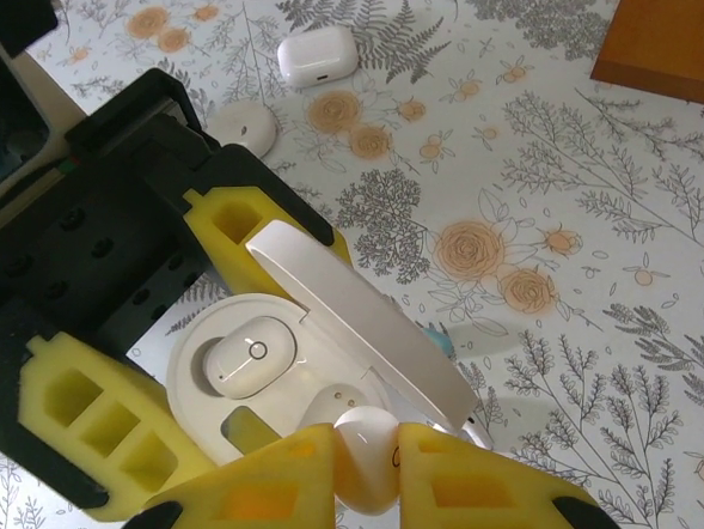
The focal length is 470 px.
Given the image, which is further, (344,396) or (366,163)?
(366,163)

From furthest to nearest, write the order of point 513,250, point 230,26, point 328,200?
point 230,26 > point 328,200 > point 513,250

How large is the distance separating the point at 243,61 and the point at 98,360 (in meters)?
0.337

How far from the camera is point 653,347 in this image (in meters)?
0.243

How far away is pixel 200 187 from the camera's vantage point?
122 mm

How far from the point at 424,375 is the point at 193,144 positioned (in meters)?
0.086

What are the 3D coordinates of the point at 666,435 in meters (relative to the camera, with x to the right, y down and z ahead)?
(0.156, 0.085, 0.226)

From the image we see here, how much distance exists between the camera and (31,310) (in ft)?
0.349

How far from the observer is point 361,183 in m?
0.316

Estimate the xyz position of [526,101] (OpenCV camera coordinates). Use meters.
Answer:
(0.121, -0.113, 0.322)

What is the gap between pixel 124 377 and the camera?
0.107 meters

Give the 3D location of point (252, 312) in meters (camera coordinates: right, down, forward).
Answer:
(-0.024, 0.012, 0.114)

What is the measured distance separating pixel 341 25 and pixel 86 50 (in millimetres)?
234

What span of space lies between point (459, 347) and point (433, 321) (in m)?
0.021

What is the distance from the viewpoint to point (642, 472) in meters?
0.221

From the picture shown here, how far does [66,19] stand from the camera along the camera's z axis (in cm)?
44.6

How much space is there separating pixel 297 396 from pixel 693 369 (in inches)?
9.03

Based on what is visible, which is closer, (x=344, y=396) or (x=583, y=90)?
(x=344, y=396)

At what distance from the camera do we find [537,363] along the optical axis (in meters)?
0.250

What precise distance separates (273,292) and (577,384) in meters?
0.193

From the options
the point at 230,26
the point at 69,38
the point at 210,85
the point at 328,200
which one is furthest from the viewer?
the point at 69,38

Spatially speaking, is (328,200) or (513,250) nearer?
(513,250)

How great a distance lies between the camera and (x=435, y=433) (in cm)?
8.3
